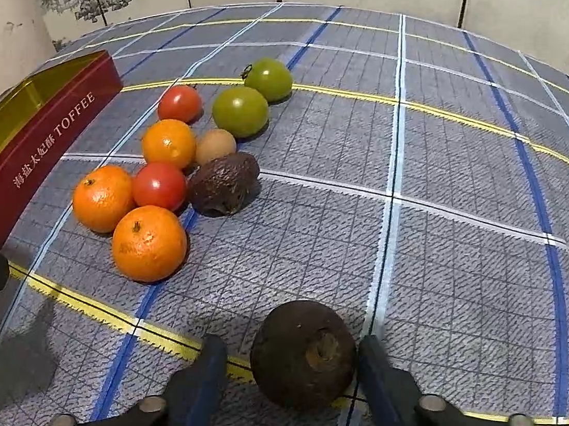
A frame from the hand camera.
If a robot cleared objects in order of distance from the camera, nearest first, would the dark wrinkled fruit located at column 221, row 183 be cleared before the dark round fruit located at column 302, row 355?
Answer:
No.
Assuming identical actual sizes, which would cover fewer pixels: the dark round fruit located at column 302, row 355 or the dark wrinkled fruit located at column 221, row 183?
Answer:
The dark wrinkled fruit.
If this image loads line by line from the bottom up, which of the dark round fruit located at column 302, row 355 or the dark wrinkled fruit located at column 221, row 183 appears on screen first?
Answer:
The dark round fruit.
